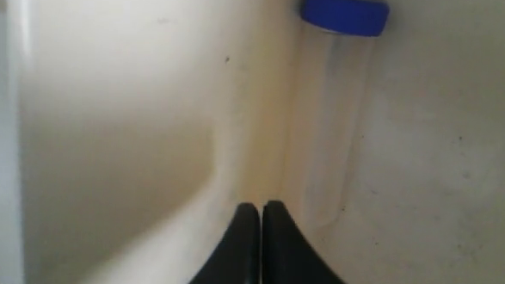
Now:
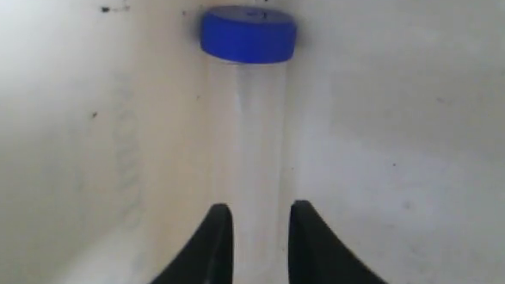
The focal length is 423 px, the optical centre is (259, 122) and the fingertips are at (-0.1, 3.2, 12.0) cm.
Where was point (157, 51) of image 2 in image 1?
[271, 16]
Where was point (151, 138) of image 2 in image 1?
[255, 90]
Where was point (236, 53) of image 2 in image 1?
[336, 24]
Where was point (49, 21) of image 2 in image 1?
out of view
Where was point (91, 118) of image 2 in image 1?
[225, 62]
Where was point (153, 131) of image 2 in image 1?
[257, 84]
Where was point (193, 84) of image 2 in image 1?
[289, 50]
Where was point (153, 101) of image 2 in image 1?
[262, 59]
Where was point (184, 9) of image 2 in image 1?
out of view
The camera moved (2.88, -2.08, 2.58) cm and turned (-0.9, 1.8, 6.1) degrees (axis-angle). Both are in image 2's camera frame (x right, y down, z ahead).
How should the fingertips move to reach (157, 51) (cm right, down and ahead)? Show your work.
In image 1: (271, 16)
Lens distortion: small
Corrected for the turn = (271, 16) rotated by (0.9, -1.8, -6.1) degrees = (246, 9)
Disparity in x = 246 - 157 = 89 px
Pixels from centre = 246 - 259 = -13 px
Depth = (focal length · move right - pixels from centre · move ahead) / disparity = (423 · 2.88 - (-13) · 2.58) / 89 = (1218.24 - (-33.54)) / 89 = 1251.78 / 89 = 14.1 cm
Right of the camera = (x - centre x) · depth / focal length = (157 - 259) · 14.1 / 423 = -3.4 cm
Down from the camera = (y - centre y) · depth / focal length = (51 - 122) · 14.1 / 423 = -2.4 cm
From the fingertips = (right, down, depth) - fingertips = (-3.4, -2.4, 14.1) - (-0.1, 3.2, 12.0) = (-3.3, -5.6, 2.1) cm
Is that point where the fingertips would close? no
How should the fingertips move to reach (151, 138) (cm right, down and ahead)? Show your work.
In image 1: (255, 90)
Lens distortion: small
Corrected for the turn = (255, 90) rotated by (0.9, -1.8, -6.1) degrees = (238, 85)
Disparity in x = 238 - 151 = 87 px
Pixels from centre = 238 - 259 = -21 px
Depth = (focal length · move right - pixels from centre · move ahead) / disparity = (423 · 2.88 - (-21) · 2.58) / 87 = (1218.24 - (-54.18)) / 87 = 1272.42 / 87 = 14.6 cm
Right of the camera = (x - centre x) · depth / focal length = (151 - 259) · 14.6 / 423 = -3.7 cm
Down from the camera = (y - centre y) · depth / focal length = (138 - 122) · 14.6 / 423 = 0.6 cm
From the fingertips = (right, down, depth) - fingertips = (-3.7, 0.6, 14.6) - (-0.1, 3.2, 12.0) = (-3.6, -2.6, 2.6) cm
Is that point where the fingertips would close? no
